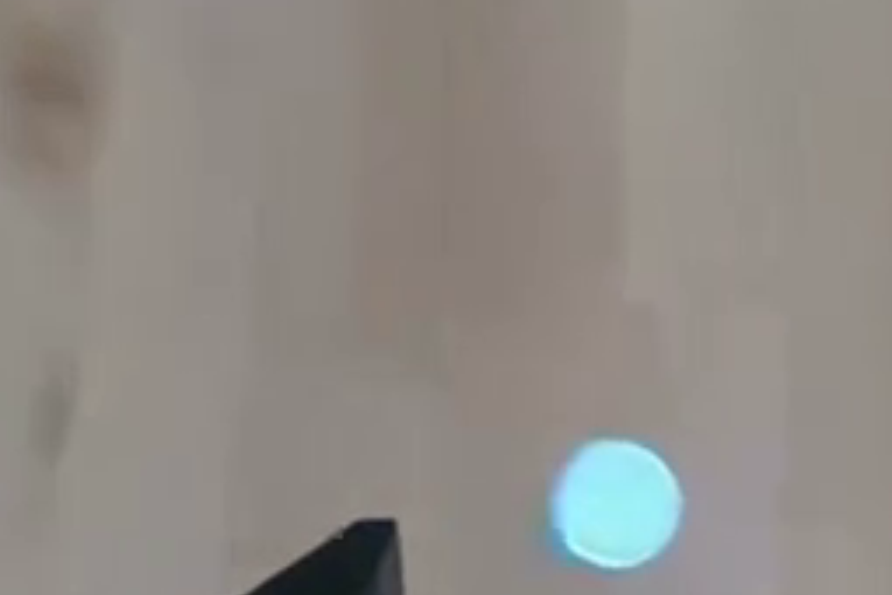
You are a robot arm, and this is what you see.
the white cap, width around 2.9 centimetres
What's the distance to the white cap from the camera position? around 23.9 centimetres
